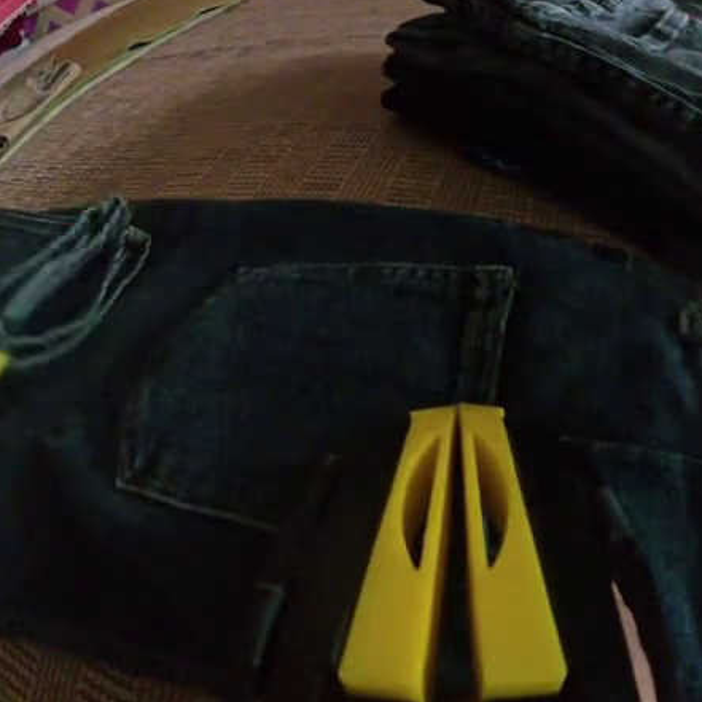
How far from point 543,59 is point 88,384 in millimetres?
420

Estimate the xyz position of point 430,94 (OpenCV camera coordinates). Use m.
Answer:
(0.068, -0.256, 0.409)

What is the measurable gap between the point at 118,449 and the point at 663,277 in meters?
0.387

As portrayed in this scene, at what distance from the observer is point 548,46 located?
289 millimetres

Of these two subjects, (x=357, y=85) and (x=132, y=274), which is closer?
(x=132, y=274)

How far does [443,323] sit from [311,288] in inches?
3.79

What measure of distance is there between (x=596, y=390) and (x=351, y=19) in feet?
3.143

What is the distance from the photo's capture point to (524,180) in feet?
1.277

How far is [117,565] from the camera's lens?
0.219 meters

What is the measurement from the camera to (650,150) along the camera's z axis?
0.890ft

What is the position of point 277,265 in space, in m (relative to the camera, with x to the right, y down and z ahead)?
(-0.056, -0.064, 0.339)

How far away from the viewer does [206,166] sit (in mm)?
502

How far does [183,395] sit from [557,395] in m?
0.224

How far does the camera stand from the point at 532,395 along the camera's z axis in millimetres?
231

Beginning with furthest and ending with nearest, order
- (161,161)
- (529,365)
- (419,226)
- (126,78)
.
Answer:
(126,78)
(161,161)
(419,226)
(529,365)

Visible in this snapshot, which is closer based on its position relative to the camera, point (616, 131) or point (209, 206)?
point (616, 131)

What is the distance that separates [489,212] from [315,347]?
20.7 centimetres

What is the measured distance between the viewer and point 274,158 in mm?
484

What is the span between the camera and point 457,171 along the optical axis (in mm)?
421

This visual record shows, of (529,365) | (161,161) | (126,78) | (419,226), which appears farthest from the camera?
(126,78)

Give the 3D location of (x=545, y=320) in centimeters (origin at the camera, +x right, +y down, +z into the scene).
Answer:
(11.6, -2.0, 25.5)

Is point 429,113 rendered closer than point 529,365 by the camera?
No

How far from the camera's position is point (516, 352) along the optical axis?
0.814ft
